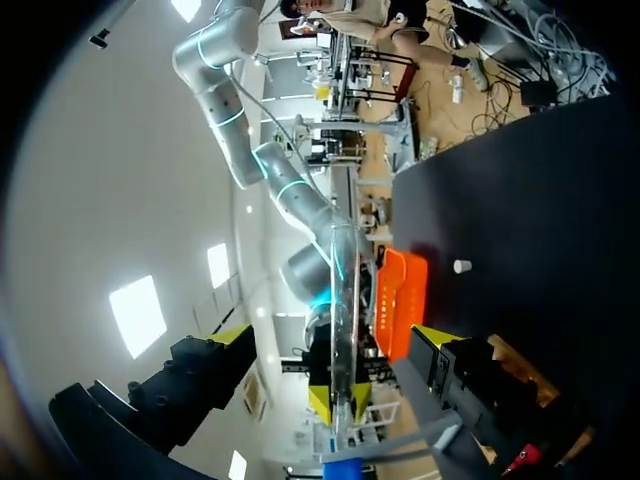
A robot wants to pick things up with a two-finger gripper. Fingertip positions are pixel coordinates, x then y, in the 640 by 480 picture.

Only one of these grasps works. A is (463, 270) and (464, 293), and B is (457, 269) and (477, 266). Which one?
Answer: B

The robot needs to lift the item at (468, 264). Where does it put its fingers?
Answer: [[465, 253], [467, 277]]

